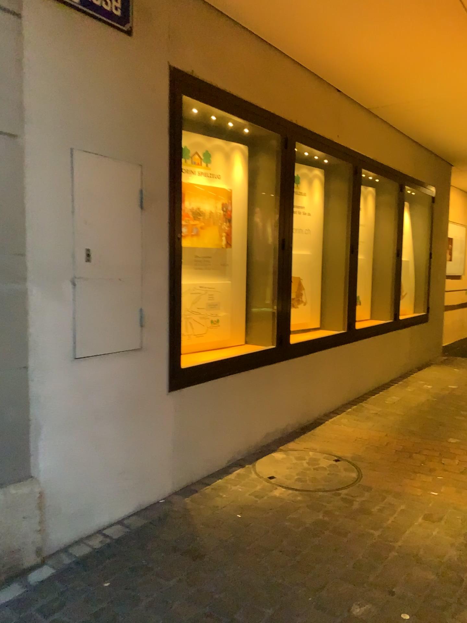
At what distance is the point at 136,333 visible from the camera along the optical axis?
8.32 ft

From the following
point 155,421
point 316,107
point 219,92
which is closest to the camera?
point 155,421

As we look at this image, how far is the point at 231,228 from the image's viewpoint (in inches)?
141

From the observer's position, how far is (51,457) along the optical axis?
2170mm

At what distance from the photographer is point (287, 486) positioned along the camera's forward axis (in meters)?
2.86

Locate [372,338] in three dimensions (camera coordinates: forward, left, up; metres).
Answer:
(4.98, -1.35, -0.32)

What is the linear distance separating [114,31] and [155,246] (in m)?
0.97

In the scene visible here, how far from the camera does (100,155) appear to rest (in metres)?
2.28

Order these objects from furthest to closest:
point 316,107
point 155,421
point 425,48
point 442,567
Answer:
1. point 316,107
2. point 425,48
3. point 155,421
4. point 442,567

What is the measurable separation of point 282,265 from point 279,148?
795mm

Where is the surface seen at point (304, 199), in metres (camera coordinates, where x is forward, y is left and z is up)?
(4.51, -0.62, 0.92)

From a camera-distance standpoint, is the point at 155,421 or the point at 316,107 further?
the point at 316,107

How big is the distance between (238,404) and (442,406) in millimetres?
2099

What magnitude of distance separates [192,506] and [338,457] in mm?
1127

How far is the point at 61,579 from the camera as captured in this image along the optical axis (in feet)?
6.57

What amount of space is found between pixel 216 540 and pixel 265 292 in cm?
174

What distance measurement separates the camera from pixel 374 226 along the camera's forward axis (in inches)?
196

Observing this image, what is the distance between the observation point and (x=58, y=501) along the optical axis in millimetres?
2207

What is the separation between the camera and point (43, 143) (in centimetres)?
205

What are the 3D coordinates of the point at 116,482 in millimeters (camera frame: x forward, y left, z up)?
(2479, 555, -850)

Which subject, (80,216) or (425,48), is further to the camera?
(425,48)

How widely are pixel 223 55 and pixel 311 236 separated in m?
1.94
